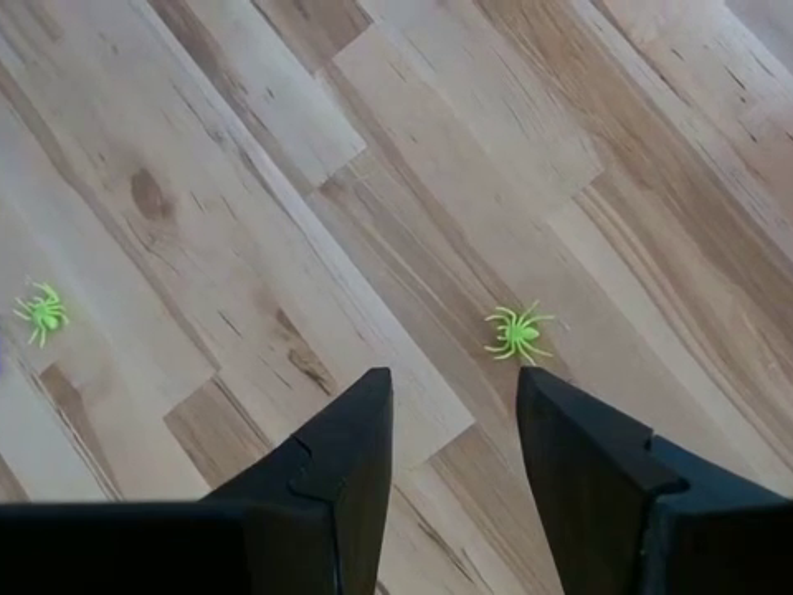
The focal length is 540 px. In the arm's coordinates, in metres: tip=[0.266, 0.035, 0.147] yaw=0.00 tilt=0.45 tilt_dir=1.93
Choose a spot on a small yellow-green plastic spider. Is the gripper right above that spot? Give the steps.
Small yellow-green plastic spider: pixel (521, 333)
Where the gripper would land: (485, 356)
Gap right in the picture ≈ 0.018 m
Gap up in the picture ≈ 0.012 m
Picture right, in the arm's axes = (cos(yaw), sin(yaw)) = (cos(0.00), sin(0.00)) = (1.000, 0.000)
Picture up, in the arm's axes = (-sin(yaw), cos(yaw)) = (0.000, 1.000)
Move = gap right × picture right + gap up × picture up = 0.018 × (1.000, 0.000) + 0.012 × (0.000, 1.000) = (0.018, 0.012) m
Goal = tip + move = (0.266, 0.035) + (0.018, 0.012) = (0.284, 0.047) m
Distance to move = √(0.018² + 0.012²) = 0.022 m
Lined up (within 0.02 m)? 0.022 ≥ 0.02, so no
